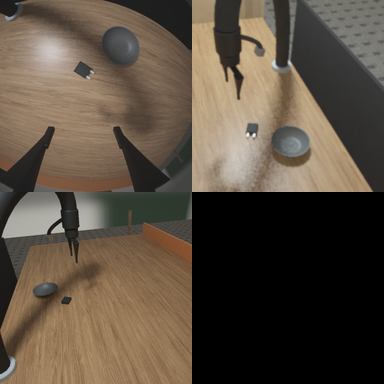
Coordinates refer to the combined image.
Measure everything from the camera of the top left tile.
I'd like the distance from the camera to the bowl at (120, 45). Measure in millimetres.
It's 289 millimetres away.
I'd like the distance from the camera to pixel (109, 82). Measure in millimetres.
It's 331 millimetres away.
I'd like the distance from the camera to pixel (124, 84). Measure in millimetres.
It's 340 millimetres away.
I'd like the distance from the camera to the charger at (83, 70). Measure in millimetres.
It's 290 millimetres away.
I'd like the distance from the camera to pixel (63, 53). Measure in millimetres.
It's 276 millimetres away.
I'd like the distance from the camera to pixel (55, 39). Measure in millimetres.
It's 256 millimetres away.
